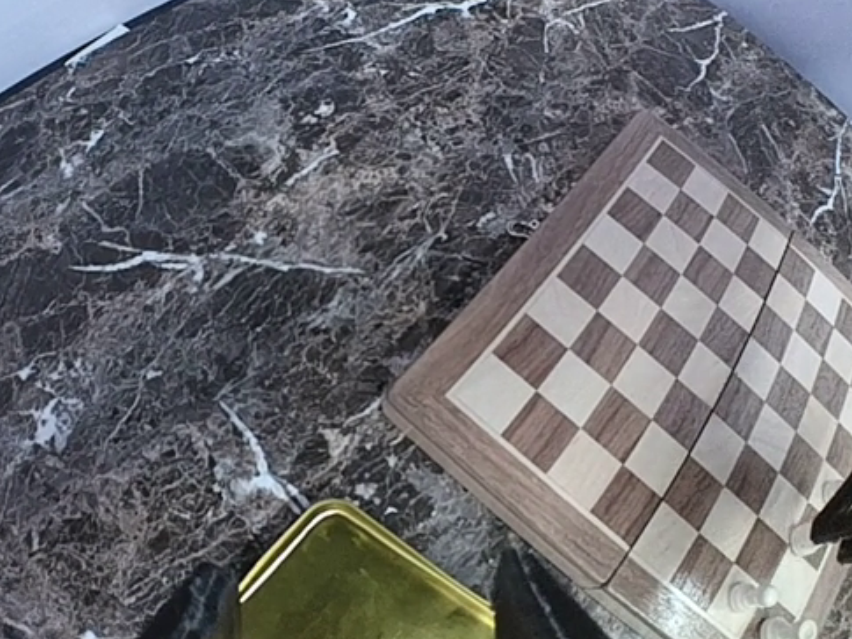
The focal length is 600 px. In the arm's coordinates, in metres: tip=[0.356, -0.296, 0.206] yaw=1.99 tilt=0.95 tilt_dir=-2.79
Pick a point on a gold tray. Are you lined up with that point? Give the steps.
Gold tray: at (343, 608)
Going straight down, the gripper lands at: (329, 588)
Gap right in the picture: about 0.007 m
Gap up in the picture: about -0.010 m
Picture right, in the arm's axes = (cos(yaw), sin(yaw)) = (cos(1.99), sin(1.99)) = (-0.407, 0.913)
Picture up, in the arm's axes = (-sin(yaw), cos(yaw)) = (-0.913, -0.407)
Move = gap right * picture right + gap up * picture up = 0.007 * (-0.407, 0.913) + (-0.010) * (-0.913, -0.407) = (0.006, 0.010) m
New position = tip + move = (0.356, -0.296) + (0.006, 0.010) = (0.362, -0.286) m
Length of the move = sqrt(0.006^2 + 0.010^2) = 0.012 m
Lined up (within 0.02 m)? 0.012 < 0.02, so yes
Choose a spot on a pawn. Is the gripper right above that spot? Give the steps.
Pawn: at (745, 597)
Going straight down, the gripper lands at: (329, 588)
Gap right in the picture: about 0.205 m
Gap up in the picture: about -0.030 m
Picture right, in the arm's axes = (cos(yaw), sin(yaw)) = (cos(1.99), sin(1.99)) = (-0.407, 0.913)
Picture up, in the arm's axes = (-sin(yaw), cos(yaw)) = (-0.913, -0.407)
Move = gap right * picture right + gap up * picture up = 0.205 * (-0.407, 0.913) + (-0.030) * (-0.913, -0.407) = (-0.056, 0.199) m
New position = tip + move = (0.356, -0.296) + (-0.056, 0.199) = (0.300, -0.097) m
Length of the move = sqrt((-0.056)^2 + 0.199^2) = 0.207 m
Lined up (within 0.02 m)? 0.207 >= 0.02, so no
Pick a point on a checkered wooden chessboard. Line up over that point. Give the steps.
Checkered wooden chessboard: at (656, 392)
Going straight down, the gripper lands at: (329, 588)
Gap right in the picture: about 0.172 m
Gap up in the picture: about 0.088 m
Picture right, in the arm's axes = (cos(yaw), sin(yaw)) = (cos(1.99), sin(1.99)) = (-0.407, 0.913)
Picture up, in the arm's axes = (-sin(yaw), cos(yaw)) = (-0.913, -0.407)
Move = gap right * picture right + gap up * picture up = 0.172 * (-0.407, 0.913) + 0.088 * (-0.913, -0.407) = (-0.150, 0.121) m
New position = tip + move = (0.356, -0.296) + (-0.150, 0.121) = (0.206, -0.175) m
Length of the move = sqrt((-0.150)^2 + 0.121^2) = 0.193 m
Lined up before moving (within 0.02 m)? 0.193 >= 0.02, so no
